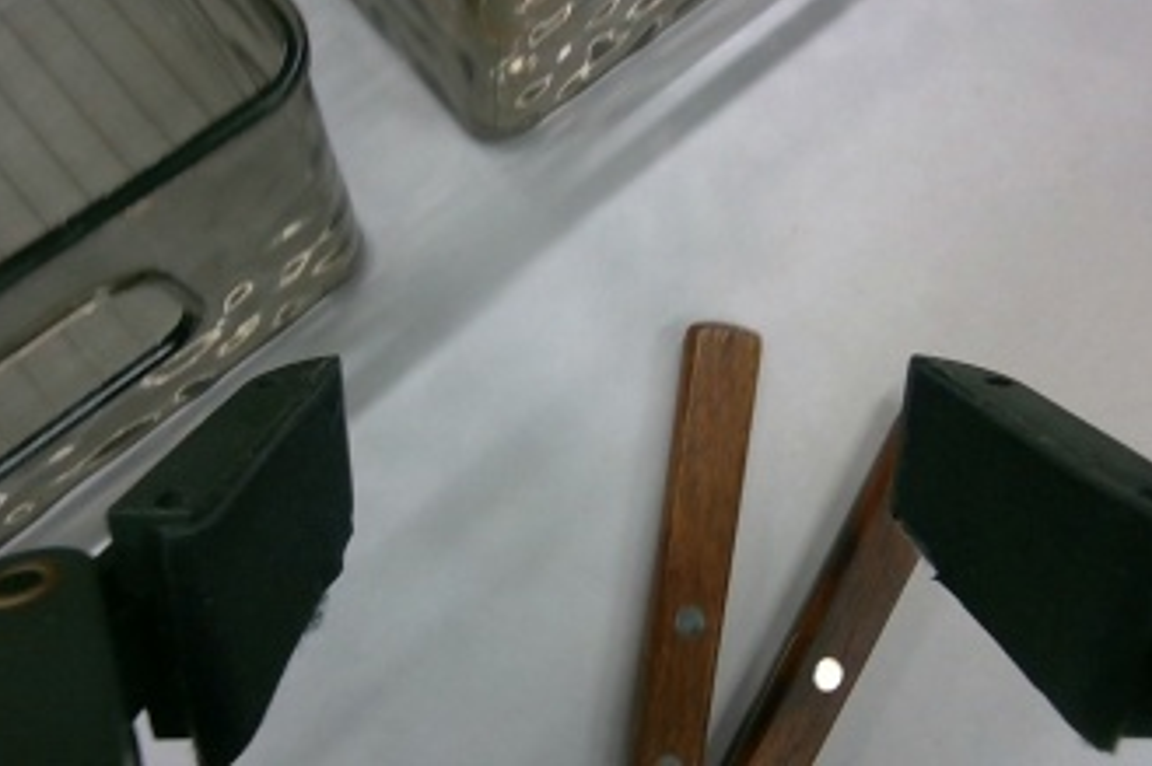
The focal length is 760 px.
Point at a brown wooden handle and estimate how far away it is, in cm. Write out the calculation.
Position in the image: (719, 351)
Endpoints: (658, 541), (731, 551)
Size in the image = sqrt((731 - 658)^2 + (551 - 541)^2) = 74 px
Physical size: about 1.5 cm
Depth = focal length * physical size / size in the image = 760 * 1.5 / 74 = 15.4 cm
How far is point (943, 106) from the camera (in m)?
0.190
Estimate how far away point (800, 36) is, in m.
0.189
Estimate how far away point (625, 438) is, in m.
0.165
